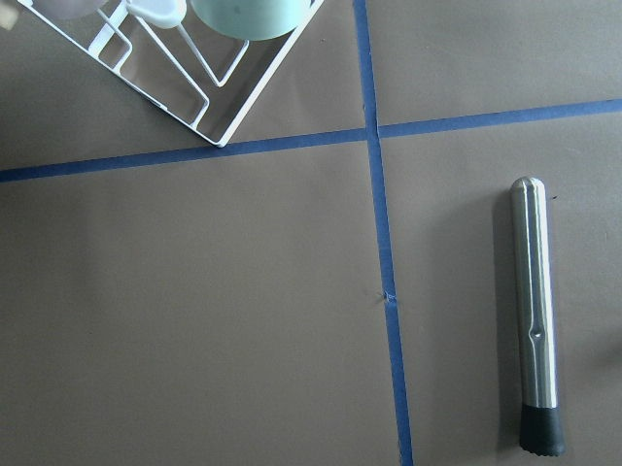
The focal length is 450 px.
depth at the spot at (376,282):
36.0 cm
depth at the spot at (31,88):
37.0 cm
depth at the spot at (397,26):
35.8 cm
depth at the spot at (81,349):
37.0 cm
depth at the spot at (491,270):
35.6 cm
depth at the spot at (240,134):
36.4 cm
